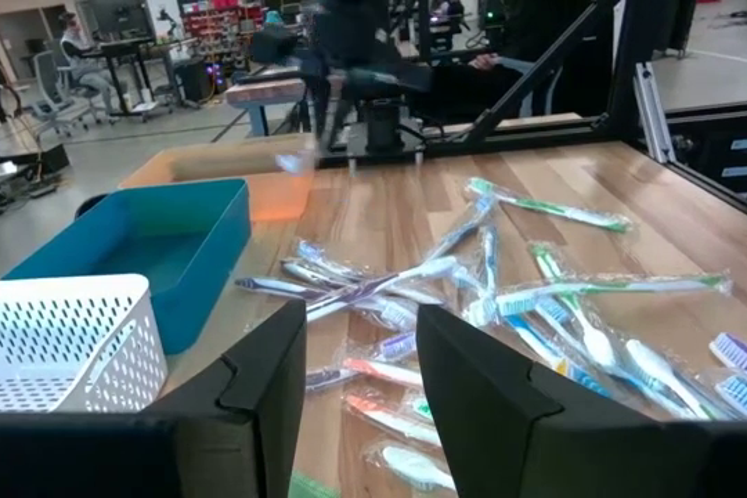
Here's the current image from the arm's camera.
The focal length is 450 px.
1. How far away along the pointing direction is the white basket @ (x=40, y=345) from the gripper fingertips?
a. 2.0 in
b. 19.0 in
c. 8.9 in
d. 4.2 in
c.
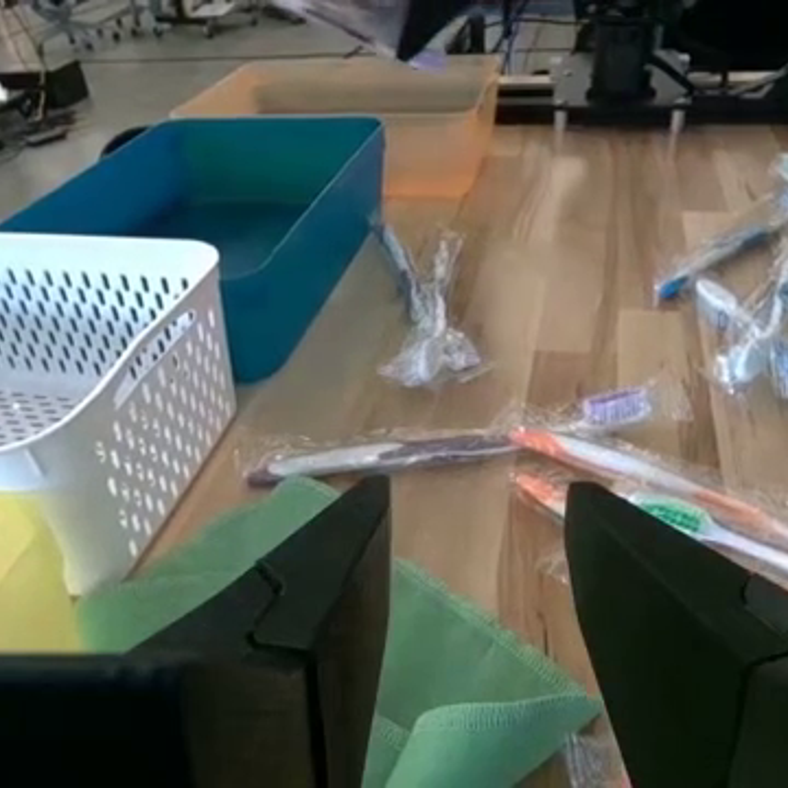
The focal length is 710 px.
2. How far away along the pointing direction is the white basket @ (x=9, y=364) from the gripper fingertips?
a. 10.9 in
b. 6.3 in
a.
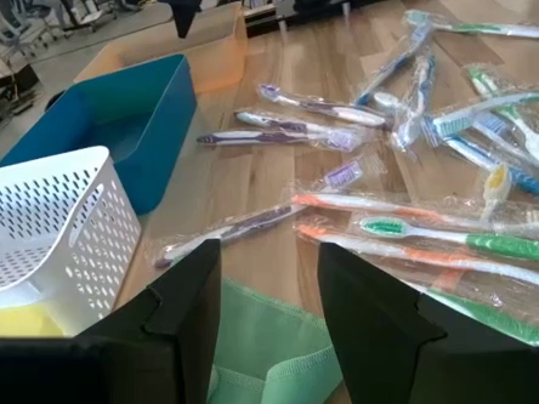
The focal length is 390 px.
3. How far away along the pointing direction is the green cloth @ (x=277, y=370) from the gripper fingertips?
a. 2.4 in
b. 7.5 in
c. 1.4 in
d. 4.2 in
a.
